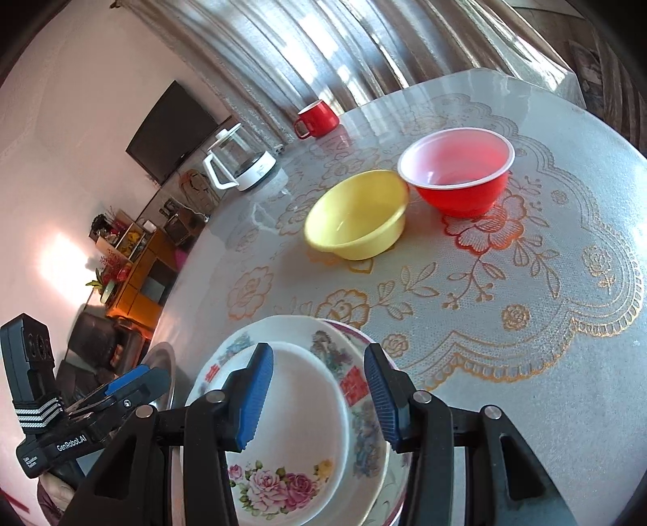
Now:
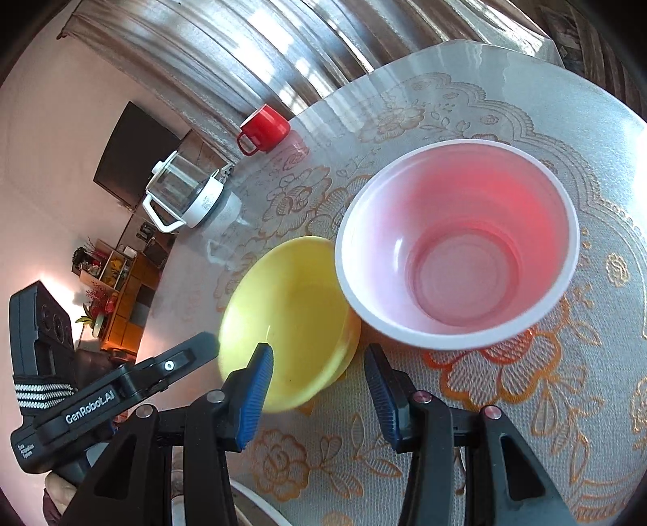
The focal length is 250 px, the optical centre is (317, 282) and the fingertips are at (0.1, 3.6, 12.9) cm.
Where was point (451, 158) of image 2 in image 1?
[462, 137]
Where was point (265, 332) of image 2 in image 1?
[338, 226]
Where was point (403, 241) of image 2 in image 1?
[433, 175]
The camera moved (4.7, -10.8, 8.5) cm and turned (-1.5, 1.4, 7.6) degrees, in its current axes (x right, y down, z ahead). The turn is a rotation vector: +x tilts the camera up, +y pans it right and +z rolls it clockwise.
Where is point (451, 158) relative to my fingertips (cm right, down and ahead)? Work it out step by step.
Same point in image 1: (462, 137)
Lens distortion: too large to triangulate
Depth ≈ 11.2 cm
Right of the camera ≈ 7.5 cm
Down from the camera ≈ -7.0 cm
From the fingertips = (right, down, depth) - fingertips = (7.5, -7.0, 11.2) - (0.1, 3.6, 12.9) = (7.4, -10.6, -1.7) cm
Would closing now pinch that exact spot? no
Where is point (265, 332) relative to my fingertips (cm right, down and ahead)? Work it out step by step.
Same point in image 1: (338, 226)
Lens distortion: small
Without the rotation = (338, 226) rotated by (1.5, -1.4, -7.6) degrees = (324, 217)
Disparity in y = 217 - 332 = -115 px
Pixels from centre = 217 - 282 = -65 px
Depth = (focal length × move down - pixels from centre × move ahead) / disparity = (250 × (-10.8) - (-65) × 8.5) / (-115) = (-2700 - (-552.5)) / (-115) = -2147.5 / (-115) = 18.7 cm
Right of the camera ≈ -4.0 cm
Down from the camera ≈ 3.9 cm
From the fingertips = (right, down, depth) - fingertips = (-4.0, 3.9, 18.7) - (0.1, 3.6, 12.9) = (-4.1, 0.3, 5.8) cm
Would closing now pinch that exact spot? no
